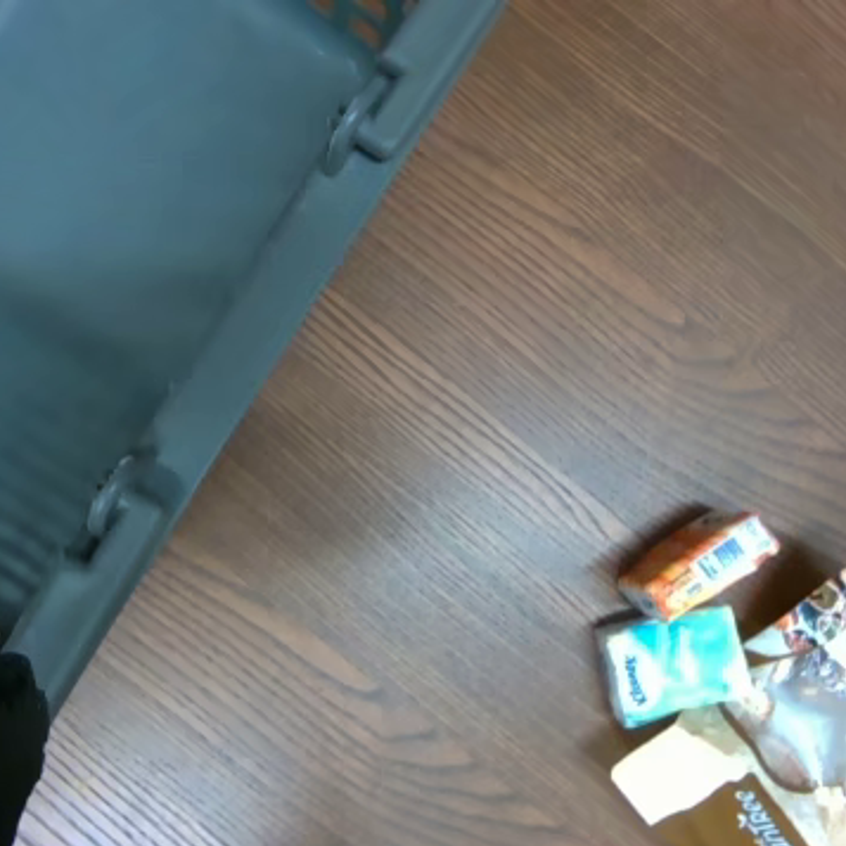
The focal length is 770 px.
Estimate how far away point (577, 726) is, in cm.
44.8
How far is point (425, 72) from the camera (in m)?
0.17
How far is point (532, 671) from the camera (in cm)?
44.7
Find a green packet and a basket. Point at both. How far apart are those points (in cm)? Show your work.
Green packet: pixel (674, 662), depth ≈ 42.5 cm
Basket: pixel (22, 200), depth ≈ 40.8 cm
Offset across the image ≈ 43.3 cm
Depth offset = 42.5 − 40.8 = 1.7 cm
Distance = √(offset across the image² + depth offset²) = √(43.3² + 1.7²) = 43.3 cm
